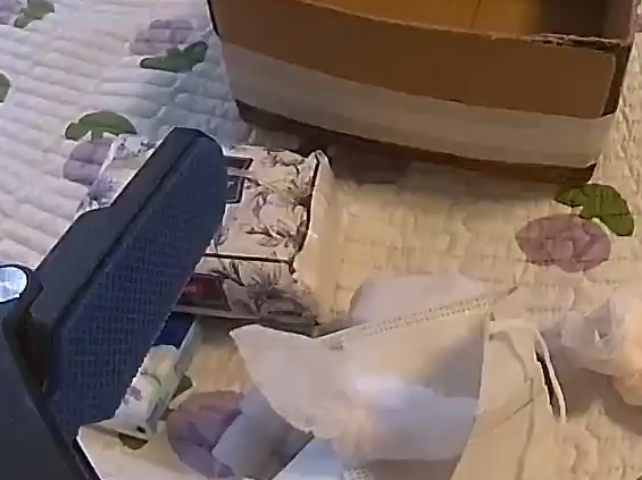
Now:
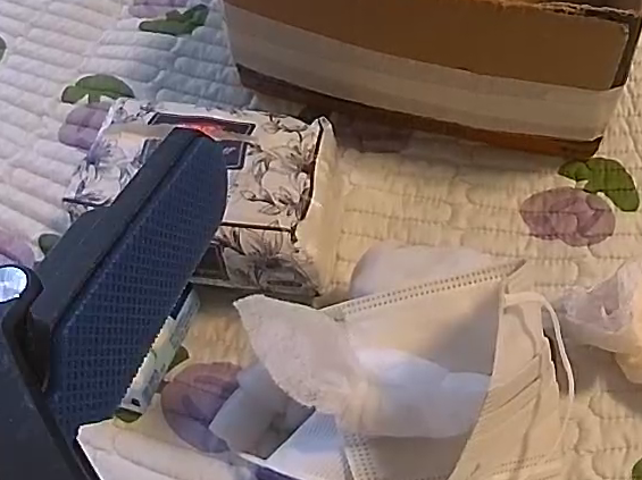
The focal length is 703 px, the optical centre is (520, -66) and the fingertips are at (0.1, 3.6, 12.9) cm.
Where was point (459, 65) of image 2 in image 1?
[453, 97]
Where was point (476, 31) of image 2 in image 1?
[469, 63]
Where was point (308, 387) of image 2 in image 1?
[305, 413]
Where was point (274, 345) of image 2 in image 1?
[272, 373]
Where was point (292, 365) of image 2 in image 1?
[290, 393]
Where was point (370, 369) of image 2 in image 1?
[366, 395]
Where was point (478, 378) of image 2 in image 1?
[469, 402]
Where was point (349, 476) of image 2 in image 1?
out of view
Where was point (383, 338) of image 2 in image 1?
[379, 365]
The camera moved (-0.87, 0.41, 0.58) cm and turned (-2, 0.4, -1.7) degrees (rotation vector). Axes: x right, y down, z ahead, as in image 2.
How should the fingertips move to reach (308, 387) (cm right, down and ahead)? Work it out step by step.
Same point in image 1: (305, 413)
Lens distortion: too large to triangulate
Estimated depth ≈ 18.3 cm
Right of the camera ≈ -6.8 cm
Down from the camera ≈ 14.5 cm
From the fingertips = (right, down, depth) - fingertips = (-6.8, 14.5, 18.3) - (0.1, 3.6, 12.9) = (-6.9, 10.9, 5.4) cm
Between the fingers? no
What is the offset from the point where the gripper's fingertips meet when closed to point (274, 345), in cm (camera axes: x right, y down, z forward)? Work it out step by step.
Same point in image 1: (272, 373)
Lens distortion: too large to triangulate
Estimated depth ≈ 18.6 cm
Right of the camera ≈ -7.9 cm
Down from the camera ≈ 13.1 cm
From the fingertips = (right, down, depth) - fingertips = (-7.9, 13.1, 18.6) - (0.1, 3.6, 12.9) = (-8.0, 9.5, 5.7) cm
Between the fingers? no
